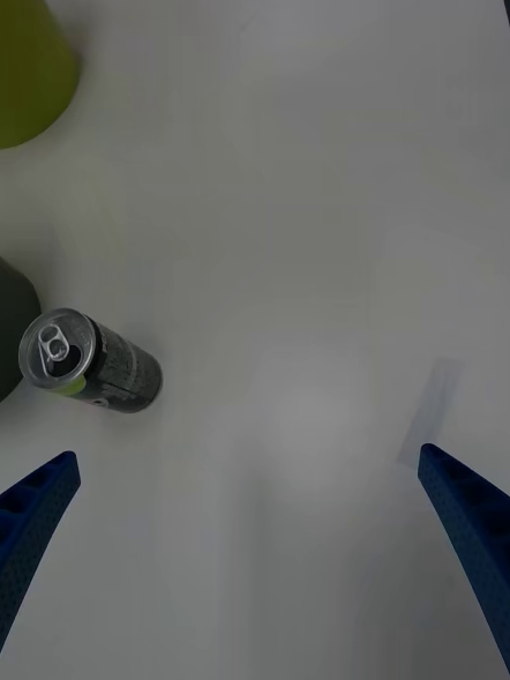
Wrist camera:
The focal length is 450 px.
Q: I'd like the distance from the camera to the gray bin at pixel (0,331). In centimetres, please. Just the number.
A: 35.2
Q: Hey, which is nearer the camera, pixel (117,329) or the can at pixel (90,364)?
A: can at pixel (90,364)
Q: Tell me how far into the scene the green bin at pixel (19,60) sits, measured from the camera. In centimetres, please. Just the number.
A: 40.9
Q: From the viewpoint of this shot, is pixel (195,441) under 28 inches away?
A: yes
